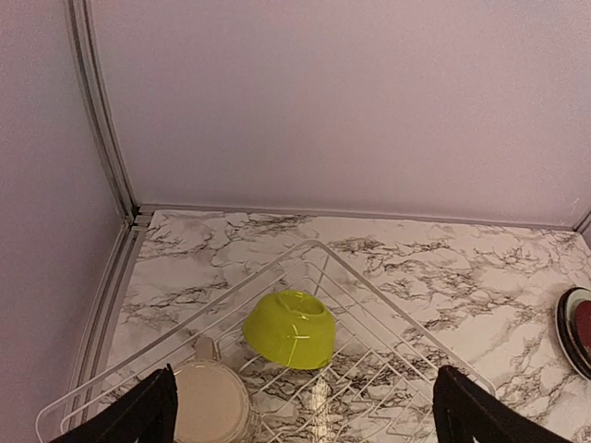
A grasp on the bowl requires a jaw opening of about 4.0in.
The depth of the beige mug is 8.0in.
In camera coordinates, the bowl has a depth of 12.3in.
